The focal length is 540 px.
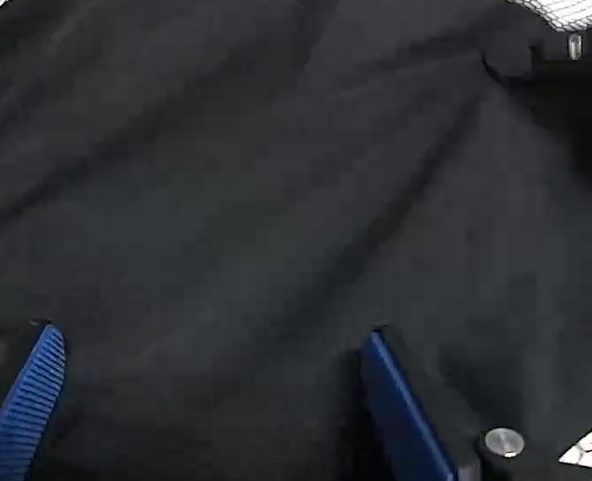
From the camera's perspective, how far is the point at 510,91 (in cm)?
20.1

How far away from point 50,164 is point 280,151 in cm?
7.3

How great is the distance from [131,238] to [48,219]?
27mm

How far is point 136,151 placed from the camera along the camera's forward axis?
0.536 feet

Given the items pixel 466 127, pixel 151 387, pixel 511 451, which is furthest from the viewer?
pixel 466 127

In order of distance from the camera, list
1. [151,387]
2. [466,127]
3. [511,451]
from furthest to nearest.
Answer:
1. [466,127]
2. [151,387]
3. [511,451]

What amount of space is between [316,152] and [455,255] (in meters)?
0.055

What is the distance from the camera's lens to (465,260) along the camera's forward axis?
163mm

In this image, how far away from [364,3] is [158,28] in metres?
0.086

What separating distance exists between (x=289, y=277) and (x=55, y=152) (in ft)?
0.274

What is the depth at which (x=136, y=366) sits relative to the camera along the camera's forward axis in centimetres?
12.9

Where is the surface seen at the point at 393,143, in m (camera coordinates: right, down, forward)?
(0.033, -0.032, 0.179)

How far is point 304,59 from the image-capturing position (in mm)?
191

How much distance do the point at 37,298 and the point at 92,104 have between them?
0.225 ft

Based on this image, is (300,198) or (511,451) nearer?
(511,451)

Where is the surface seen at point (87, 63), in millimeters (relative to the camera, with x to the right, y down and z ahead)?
(-72, -62, 173)

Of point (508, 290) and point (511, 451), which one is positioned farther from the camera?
point (508, 290)

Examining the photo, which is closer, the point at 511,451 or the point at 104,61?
the point at 511,451

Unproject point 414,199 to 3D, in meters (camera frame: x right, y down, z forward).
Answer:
(0.038, -0.013, 0.170)

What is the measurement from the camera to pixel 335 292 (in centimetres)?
14.9

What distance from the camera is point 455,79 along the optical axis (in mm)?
199

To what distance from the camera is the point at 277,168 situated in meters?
0.168

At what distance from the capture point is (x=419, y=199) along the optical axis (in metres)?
0.170
